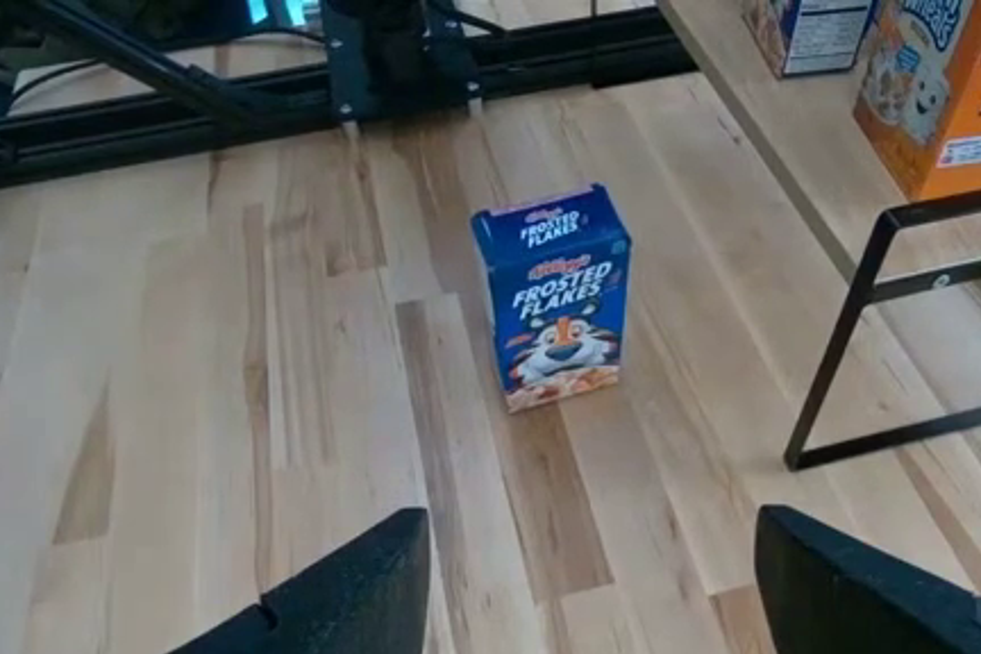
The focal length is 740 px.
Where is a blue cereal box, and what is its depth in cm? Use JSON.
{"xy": [555, 239], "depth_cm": 36.0}
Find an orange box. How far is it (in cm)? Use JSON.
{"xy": [968, 57], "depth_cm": 27.3}
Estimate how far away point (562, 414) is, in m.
0.451
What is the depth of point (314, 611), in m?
0.073
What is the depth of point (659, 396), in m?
0.456
